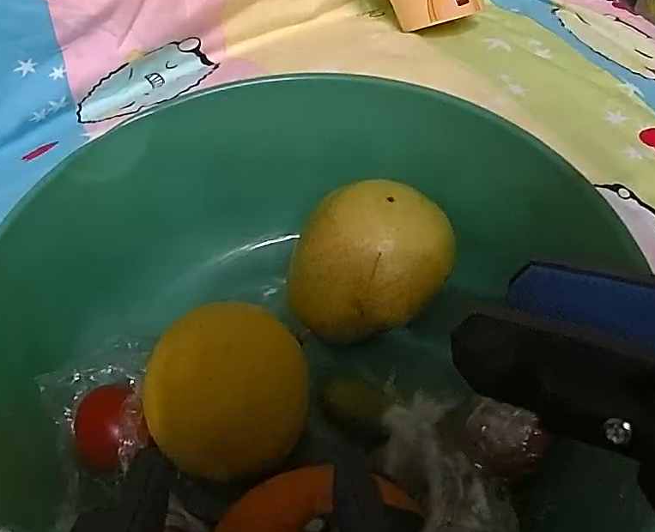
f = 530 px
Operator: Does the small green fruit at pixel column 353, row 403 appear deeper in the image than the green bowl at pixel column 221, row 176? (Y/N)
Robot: N
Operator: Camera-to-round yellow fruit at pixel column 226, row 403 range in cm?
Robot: I'd estimate 14.5 centimetres.
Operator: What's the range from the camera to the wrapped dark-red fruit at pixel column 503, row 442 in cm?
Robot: Close to 15.0 centimetres.
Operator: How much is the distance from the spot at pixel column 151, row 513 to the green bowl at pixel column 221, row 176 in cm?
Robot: It's about 14.2 centimetres.
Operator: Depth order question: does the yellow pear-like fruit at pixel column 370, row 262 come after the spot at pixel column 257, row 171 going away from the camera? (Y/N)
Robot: N
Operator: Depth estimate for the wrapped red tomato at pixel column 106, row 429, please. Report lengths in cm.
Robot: Estimated at 15.7 centimetres.
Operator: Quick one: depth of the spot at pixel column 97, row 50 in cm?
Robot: The spot at pixel column 97, row 50 sits about 31.5 centimetres away.
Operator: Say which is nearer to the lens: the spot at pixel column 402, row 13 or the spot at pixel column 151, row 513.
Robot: The closer one is the spot at pixel column 151, row 513.
